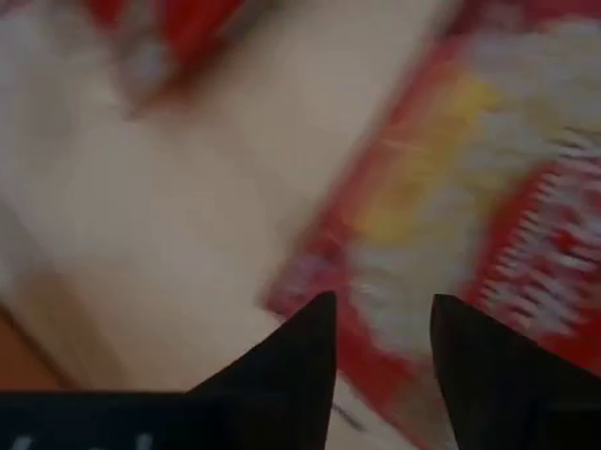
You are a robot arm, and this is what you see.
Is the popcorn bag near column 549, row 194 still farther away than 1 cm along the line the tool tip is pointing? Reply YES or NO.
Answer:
YES
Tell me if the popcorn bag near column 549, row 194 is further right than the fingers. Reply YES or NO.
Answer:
YES
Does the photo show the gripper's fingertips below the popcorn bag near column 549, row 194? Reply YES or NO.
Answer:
YES
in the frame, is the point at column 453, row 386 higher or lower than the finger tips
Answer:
lower
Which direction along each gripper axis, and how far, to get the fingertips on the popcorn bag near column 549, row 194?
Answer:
right by 5.2 cm / up by 2.3 cm / forward by 3.5 cm
